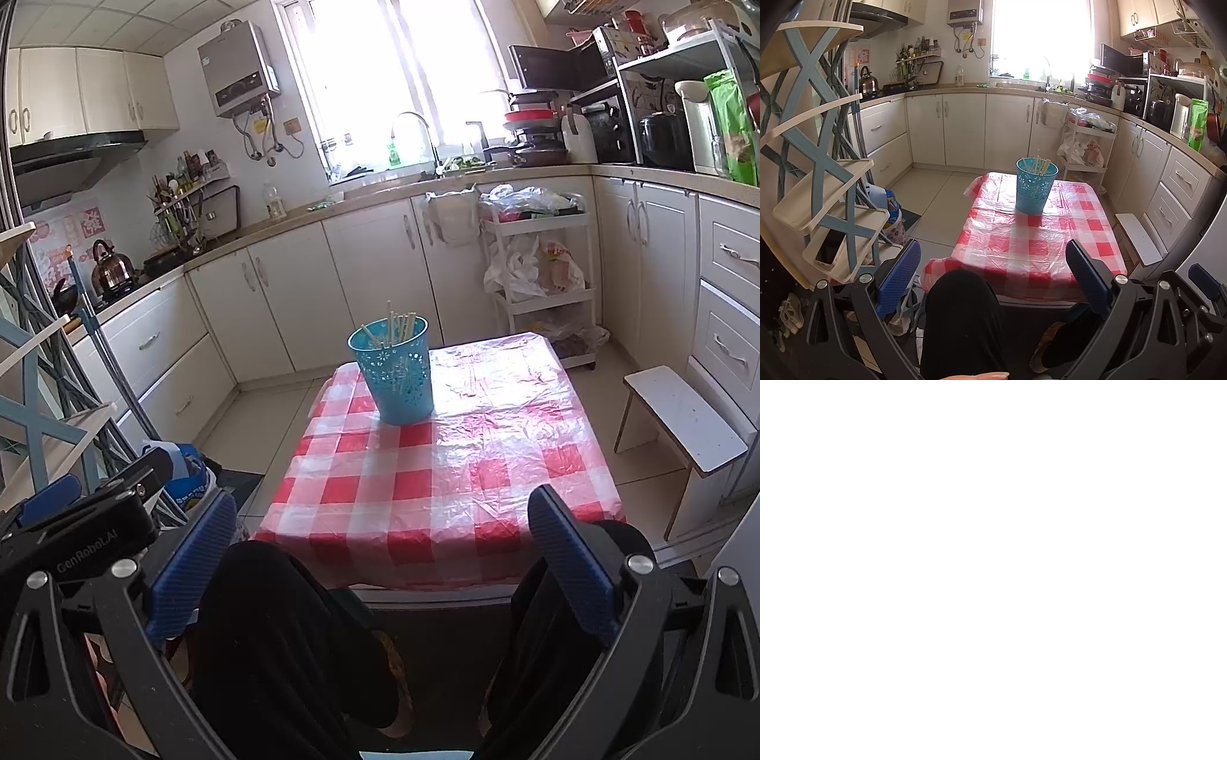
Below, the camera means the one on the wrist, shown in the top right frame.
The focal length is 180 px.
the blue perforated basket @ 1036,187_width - 119 mm
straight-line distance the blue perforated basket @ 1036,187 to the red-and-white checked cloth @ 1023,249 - 194 mm
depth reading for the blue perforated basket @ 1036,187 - 555 mm
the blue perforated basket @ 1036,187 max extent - 204 mm
